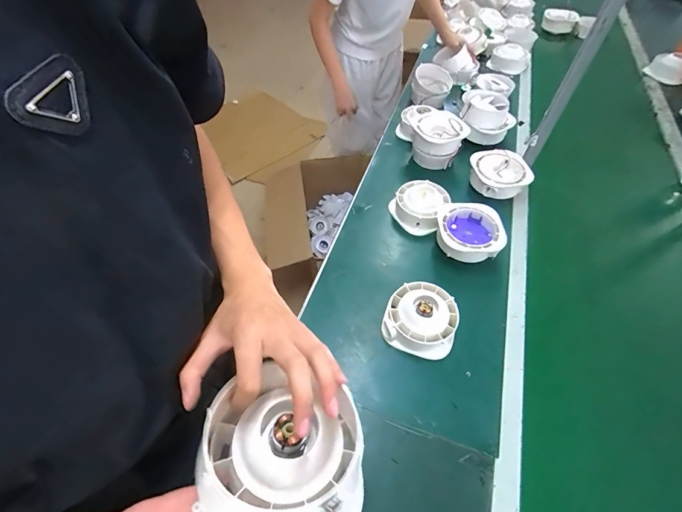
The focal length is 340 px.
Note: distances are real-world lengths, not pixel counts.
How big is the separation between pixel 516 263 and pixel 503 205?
176mm

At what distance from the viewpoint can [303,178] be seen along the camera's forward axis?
66.59 inches

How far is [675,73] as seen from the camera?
44.05 inches

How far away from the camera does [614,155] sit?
3.510ft

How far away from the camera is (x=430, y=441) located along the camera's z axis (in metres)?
0.557

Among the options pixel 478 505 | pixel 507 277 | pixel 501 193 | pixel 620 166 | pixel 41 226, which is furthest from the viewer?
pixel 620 166

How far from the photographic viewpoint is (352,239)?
2.705ft

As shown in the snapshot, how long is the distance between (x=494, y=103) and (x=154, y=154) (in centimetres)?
101.5

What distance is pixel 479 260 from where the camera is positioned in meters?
0.748

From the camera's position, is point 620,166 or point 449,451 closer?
point 449,451

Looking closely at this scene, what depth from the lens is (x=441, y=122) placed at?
37.79 inches

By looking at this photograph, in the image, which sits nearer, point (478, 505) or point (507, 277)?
point (478, 505)

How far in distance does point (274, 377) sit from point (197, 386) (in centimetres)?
7.0

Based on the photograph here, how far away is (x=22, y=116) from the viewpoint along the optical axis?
6.48 inches

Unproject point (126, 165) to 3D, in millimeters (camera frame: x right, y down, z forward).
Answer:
(-139, -59, 220)

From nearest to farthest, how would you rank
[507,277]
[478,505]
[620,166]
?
[478,505] → [507,277] → [620,166]

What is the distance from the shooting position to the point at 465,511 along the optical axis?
1.639 ft

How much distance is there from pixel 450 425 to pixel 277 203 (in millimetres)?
1483

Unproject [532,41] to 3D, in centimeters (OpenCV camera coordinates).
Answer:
(78.3, -87.3, 138.4)

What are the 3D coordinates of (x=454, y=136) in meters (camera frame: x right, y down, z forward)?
(0.306, -0.323, 0.915)

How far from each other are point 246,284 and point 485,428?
477 millimetres

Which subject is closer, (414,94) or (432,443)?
(432,443)

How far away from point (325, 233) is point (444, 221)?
3.108 feet
